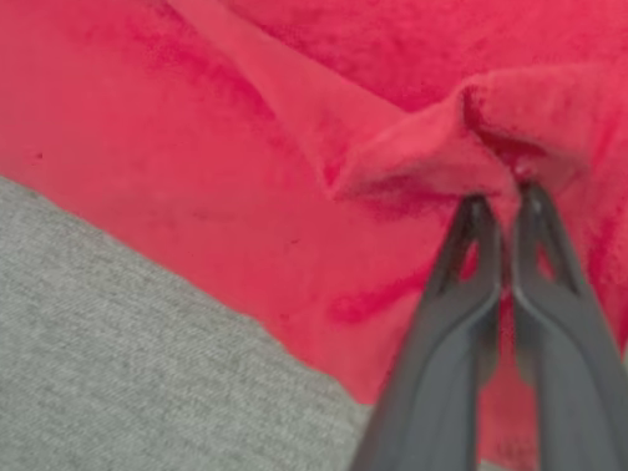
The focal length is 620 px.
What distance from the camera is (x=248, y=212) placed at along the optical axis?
0.17 meters

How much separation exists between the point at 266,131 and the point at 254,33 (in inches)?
0.99

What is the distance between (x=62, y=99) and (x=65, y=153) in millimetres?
16

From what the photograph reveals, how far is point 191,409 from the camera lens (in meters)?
0.17

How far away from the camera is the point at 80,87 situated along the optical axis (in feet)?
0.63

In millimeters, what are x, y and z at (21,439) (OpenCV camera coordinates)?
(-71, 50, 185)

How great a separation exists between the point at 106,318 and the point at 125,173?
0.124ft

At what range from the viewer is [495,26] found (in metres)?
0.16

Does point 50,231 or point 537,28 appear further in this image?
point 50,231

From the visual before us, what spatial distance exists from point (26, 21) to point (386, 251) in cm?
13.4

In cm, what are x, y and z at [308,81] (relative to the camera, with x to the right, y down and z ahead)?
(-0.2, -3.7, 14.9)

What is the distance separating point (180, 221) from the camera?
0.17 meters

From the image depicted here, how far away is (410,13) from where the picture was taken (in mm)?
167

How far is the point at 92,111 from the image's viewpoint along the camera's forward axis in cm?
19.0

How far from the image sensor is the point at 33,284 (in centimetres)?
19.1

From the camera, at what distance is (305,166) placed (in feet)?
0.53

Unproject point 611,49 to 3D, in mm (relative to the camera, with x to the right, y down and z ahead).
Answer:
(76, -49, 145)

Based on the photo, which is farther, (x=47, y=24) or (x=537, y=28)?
(x=47, y=24)

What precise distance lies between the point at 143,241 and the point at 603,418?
0.461 feet

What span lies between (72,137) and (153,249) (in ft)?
0.14

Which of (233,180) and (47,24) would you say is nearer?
(233,180)
